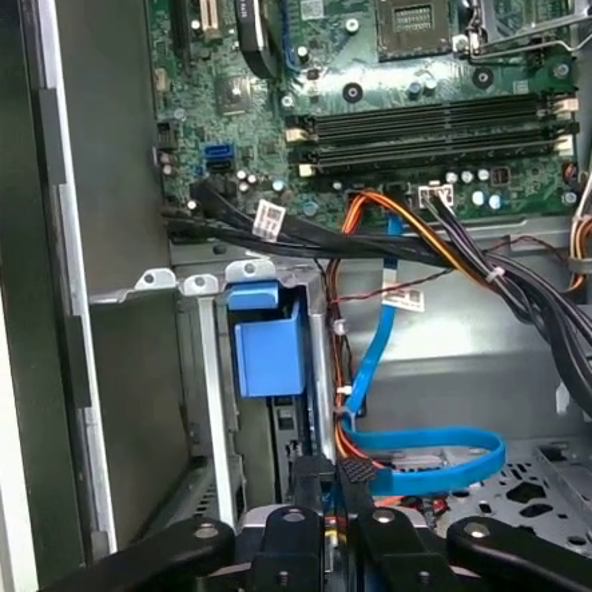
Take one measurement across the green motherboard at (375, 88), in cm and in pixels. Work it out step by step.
Actual span: about 24.6 cm
Endpoints: (154, 88), (573, 88)
Span in the image = 573 - 154 = 419 px
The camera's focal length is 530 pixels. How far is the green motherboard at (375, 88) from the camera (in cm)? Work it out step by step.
Distance = focal length * actual span / span in the image = 530 * 24.6 / 419 = 31.1 cm
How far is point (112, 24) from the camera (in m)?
0.262
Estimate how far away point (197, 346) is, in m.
0.346
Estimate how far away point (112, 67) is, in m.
0.255
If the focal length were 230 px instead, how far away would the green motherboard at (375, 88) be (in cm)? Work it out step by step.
Distance = focal length * actual span / span in the image = 230 * 24.6 / 419 = 13.5 cm
